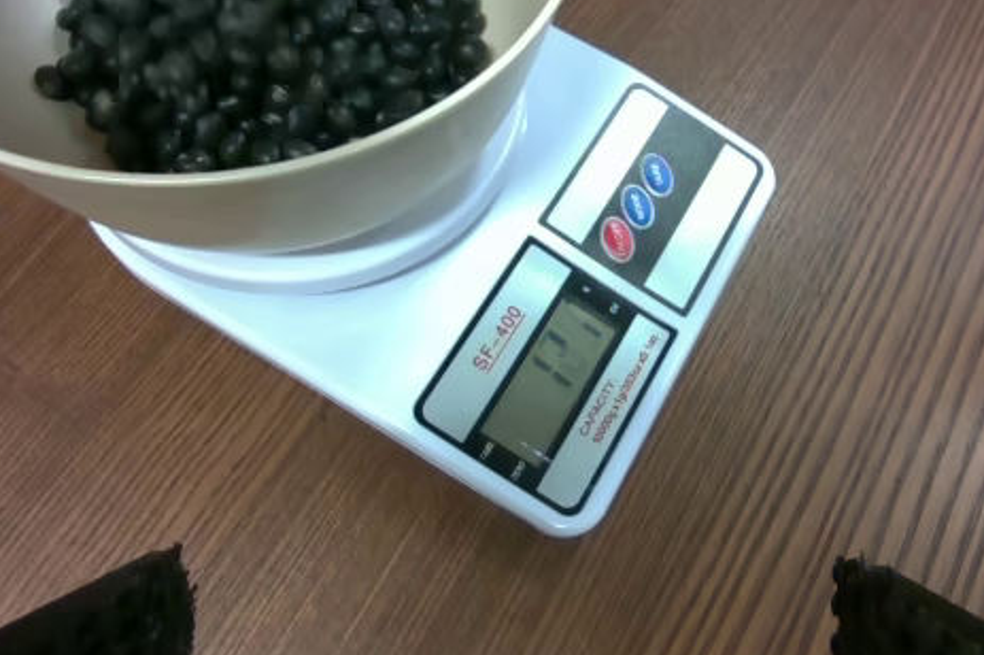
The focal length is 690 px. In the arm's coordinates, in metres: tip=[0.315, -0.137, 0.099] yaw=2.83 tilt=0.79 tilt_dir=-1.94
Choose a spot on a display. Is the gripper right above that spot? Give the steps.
Display: at (530, 415)
Where the gripper would land: (505, 593)
Gap right in the picture ≈ 0.006 m
Gap up in the picture ≈ 0.050 m
Picture right, in the arm's axes = (cos(yaw), sin(yaw)) = (cos(2.83), sin(2.83)) = (-0.952, 0.307)
Picture up, in the arm's axes = (-sin(yaw), cos(yaw)) = (-0.307, -0.952)
Move = gap right · picture right + gap up · picture up = 0.006 · (-0.952, 0.307) + 0.050 · (-0.307, -0.952) = (-0.021, -0.046) m
Goal = tip + move = (0.315, -0.137) + (-0.021, -0.046) = (0.294, -0.183) m
Length of the move = √((-0.021)² + (-0.046)²) = 0.051 m
Lined up (within 0.02 m)? 0.051 ≥ 0.02, so no
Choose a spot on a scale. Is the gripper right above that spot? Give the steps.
Scale: at (496, 324)
Where the gripper would land: (505, 593)
Gap right in the picture ≈ -0.005 m
Gap up in the picture ≈ 0.077 m
Picture right, in the arm's axes = (cos(yaw), sin(yaw)) = (cos(2.83), sin(2.83)) = (-0.952, 0.307)
Picture up, in the arm's axes = (-sin(yaw), cos(yaw)) = (-0.307, -0.952)
Move = gap right · picture right + gap up · picture up = -0.005 · (-0.952, 0.307) + 0.077 · (-0.307, -0.952) = (-0.019, -0.075) m
Goal = tip + move = (0.315, -0.137) + (-0.019, -0.075) = (0.296, -0.212) m
Length of the move = √((-0.019)² + (-0.075)²) = 0.077 m
Lined up (within 0.02 m)? 0.077 ≥ 0.02, so no
